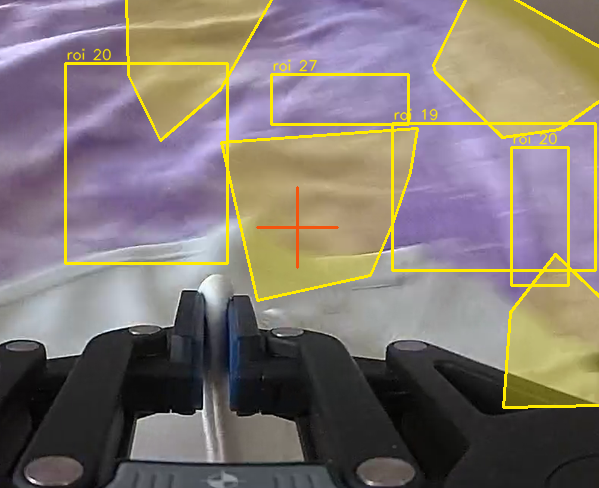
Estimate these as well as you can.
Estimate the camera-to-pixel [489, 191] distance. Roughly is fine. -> 61 centimetres.
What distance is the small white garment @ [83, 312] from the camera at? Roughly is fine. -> 30 centimetres.
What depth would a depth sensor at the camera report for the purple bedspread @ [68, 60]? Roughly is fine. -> 41 centimetres.
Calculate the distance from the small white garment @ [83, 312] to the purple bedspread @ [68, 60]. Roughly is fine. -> 22 centimetres.
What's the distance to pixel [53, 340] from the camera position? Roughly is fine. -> 28 centimetres.
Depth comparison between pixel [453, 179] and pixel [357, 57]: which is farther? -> Pixel [357, 57].
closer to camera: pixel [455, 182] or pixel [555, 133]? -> Pixel [455, 182].
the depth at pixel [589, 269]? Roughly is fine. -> 61 centimetres.
